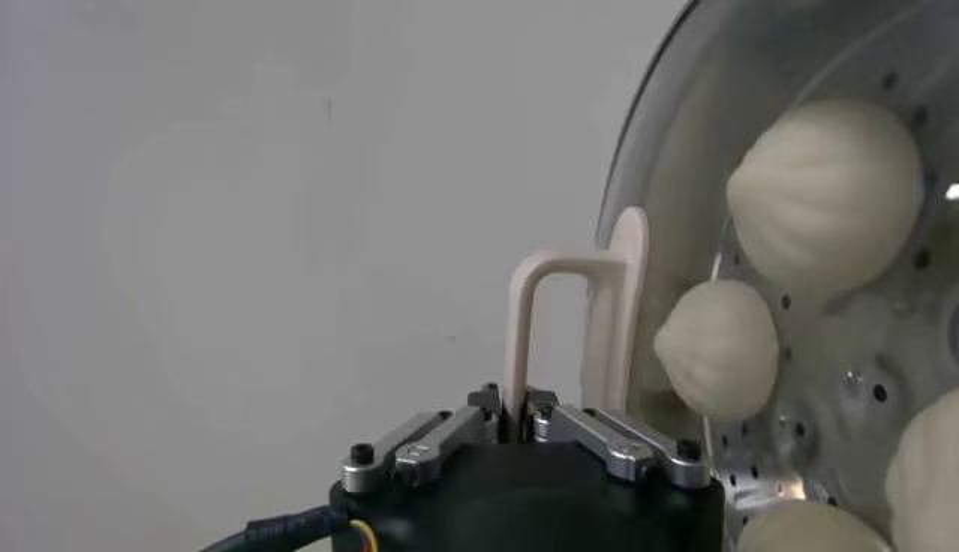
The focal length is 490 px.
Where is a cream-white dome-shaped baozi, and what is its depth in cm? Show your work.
Location: (827, 173)
Endpoints: (764, 132), (894, 262)
Size in pixels = √((894 − 764)² + (262 − 132)²) = 184 px
Real size ≈ 7.0 cm
Depth = focal length × real size / size in pixels = 490 × 7.0 / 184 = 18.6 cm
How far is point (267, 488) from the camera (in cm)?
55.7
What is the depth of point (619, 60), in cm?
47.6
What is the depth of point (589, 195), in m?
0.499
